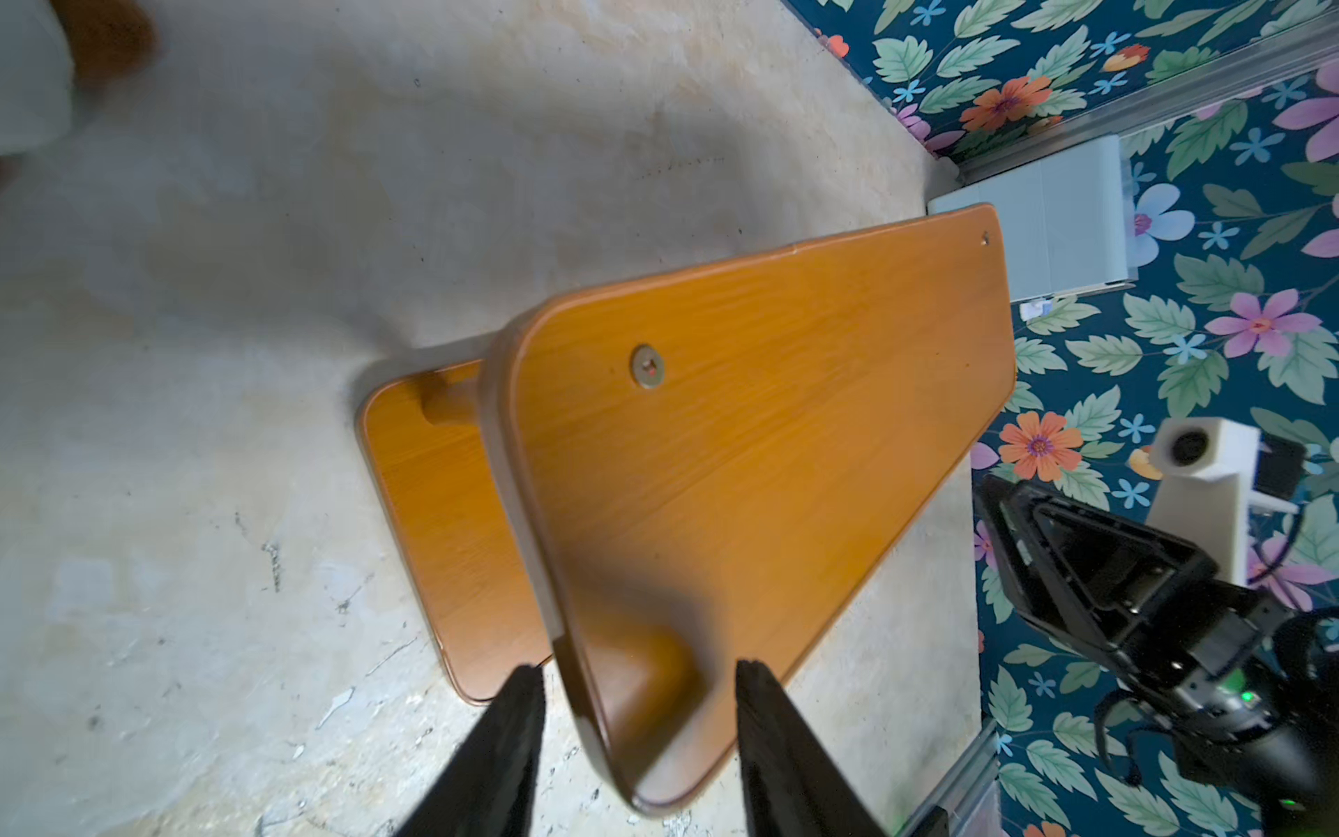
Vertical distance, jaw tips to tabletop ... 5.6in.
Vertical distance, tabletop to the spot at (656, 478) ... 5.8in.
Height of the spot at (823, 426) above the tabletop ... 5.8in.
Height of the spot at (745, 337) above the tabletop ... 5.8in.
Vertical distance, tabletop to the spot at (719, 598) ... 5.9in.
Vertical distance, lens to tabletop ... 8.5in.
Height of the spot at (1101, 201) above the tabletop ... 6.3in.
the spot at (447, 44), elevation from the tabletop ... 0.0in.
